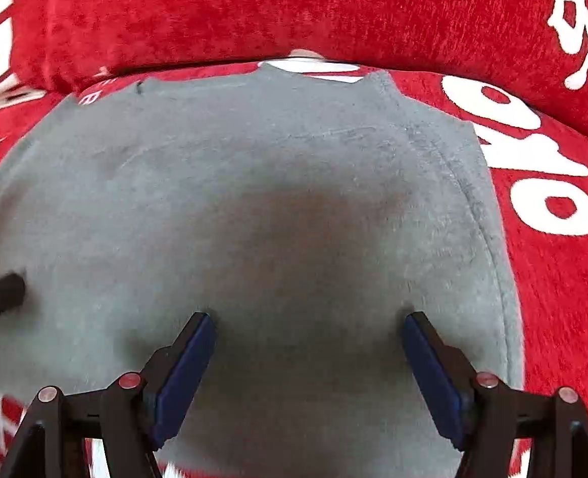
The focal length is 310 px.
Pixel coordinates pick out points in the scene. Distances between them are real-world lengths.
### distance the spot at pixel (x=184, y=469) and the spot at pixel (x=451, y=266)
The estimated distance from the spot at pixel (x=451, y=266) to the spot at pixel (x=184, y=469) is 15.3 centimetres.

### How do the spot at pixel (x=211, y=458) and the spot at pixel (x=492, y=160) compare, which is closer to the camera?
Of the spot at pixel (x=211, y=458) and the spot at pixel (x=492, y=160), the camera is closer to the spot at pixel (x=211, y=458).

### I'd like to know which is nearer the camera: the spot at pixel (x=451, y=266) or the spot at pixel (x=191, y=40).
Checking the spot at pixel (x=451, y=266) against the spot at pixel (x=191, y=40), the one with less depth is the spot at pixel (x=451, y=266).

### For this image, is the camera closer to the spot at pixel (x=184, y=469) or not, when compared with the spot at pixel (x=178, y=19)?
yep

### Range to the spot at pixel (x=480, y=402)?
The camera depth at the spot at pixel (x=480, y=402) is 6.2 centimetres.

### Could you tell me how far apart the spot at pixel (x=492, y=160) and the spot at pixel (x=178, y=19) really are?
A string stretched from the spot at pixel (x=492, y=160) to the spot at pixel (x=178, y=19) would measure 30.1 centimetres.

